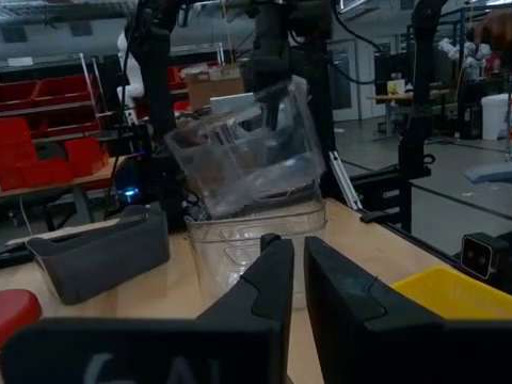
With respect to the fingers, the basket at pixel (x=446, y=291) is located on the right.
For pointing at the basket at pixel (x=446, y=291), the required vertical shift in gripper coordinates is down.
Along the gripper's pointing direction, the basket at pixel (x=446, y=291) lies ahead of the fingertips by 8 in.
